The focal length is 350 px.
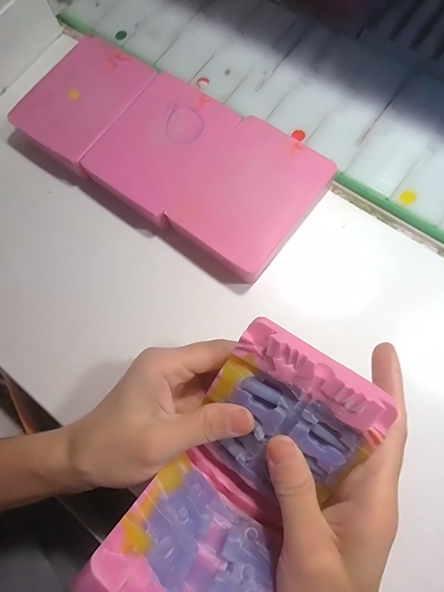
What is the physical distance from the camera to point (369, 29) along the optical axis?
30.2 centimetres

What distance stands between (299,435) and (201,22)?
1.137 feet

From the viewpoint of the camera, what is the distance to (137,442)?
6.72 inches

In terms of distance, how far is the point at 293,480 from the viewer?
168 mm

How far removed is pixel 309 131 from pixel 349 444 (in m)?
0.228

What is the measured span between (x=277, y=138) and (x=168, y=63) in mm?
130

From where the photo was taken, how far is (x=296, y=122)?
0.277 meters

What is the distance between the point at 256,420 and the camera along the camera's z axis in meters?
0.181

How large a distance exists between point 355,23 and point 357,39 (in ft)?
0.057

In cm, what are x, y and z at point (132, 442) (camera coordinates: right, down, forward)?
(-4.4, 7.2, 17.1)

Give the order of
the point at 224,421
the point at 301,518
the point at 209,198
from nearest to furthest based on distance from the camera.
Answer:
the point at 301,518, the point at 224,421, the point at 209,198

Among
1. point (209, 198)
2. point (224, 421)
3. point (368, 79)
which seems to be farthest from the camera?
point (368, 79)

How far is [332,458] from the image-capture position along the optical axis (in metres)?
0.174

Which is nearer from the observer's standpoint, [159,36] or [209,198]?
[209,198]

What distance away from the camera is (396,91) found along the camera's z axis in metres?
0.279

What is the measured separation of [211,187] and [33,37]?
0.228 meters

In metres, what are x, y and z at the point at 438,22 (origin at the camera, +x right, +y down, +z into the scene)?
(0.188, -0.237, 0.303)

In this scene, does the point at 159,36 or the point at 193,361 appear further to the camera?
the point at 159,36

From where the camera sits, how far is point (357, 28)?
11.88 inches

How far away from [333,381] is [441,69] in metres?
0.289

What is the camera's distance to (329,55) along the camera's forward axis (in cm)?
29.3

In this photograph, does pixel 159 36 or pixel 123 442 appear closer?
pixel 123 442

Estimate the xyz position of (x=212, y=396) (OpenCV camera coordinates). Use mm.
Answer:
(-5, 54, 190)
